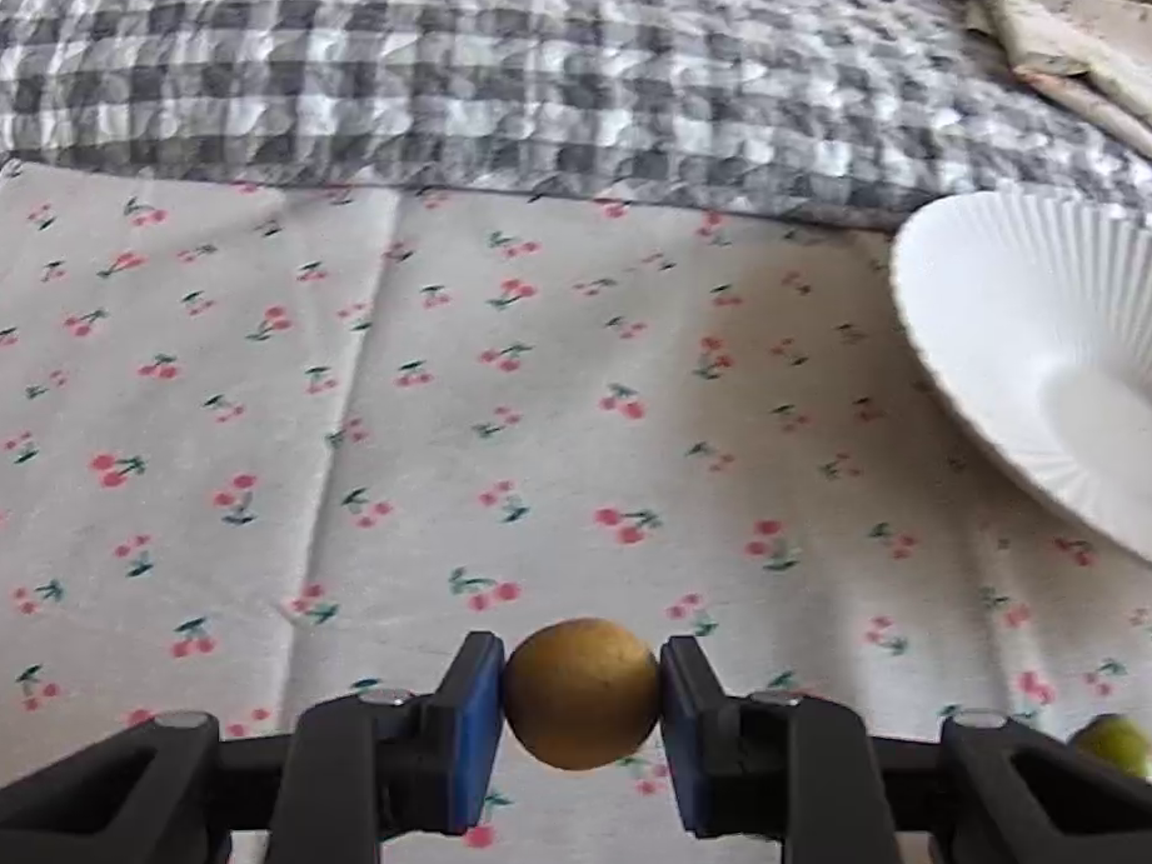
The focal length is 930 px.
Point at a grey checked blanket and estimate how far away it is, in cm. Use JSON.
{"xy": [404, 10], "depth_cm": 37.4}
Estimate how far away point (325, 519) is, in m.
0.255
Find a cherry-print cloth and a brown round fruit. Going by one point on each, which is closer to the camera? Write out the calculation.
Cherry-print cloth: at (174, 445), depth ~ 26.6 cm
Brown round fruit: at (584, 677), depth ~ 13.0 cm
Comparison: 13.0 < 26.6
Closer to the camera: brown round fruit
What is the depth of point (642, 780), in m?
0.213
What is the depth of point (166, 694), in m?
0.209
